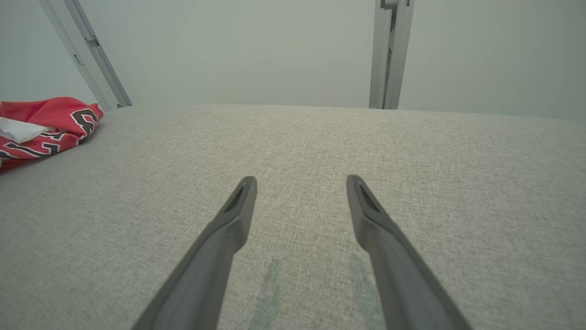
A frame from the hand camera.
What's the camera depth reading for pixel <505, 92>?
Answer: 47.2 cm
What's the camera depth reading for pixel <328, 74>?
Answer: 59.5 cm
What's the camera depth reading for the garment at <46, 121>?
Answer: 31.0 cm
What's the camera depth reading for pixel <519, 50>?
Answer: 42.3 cm
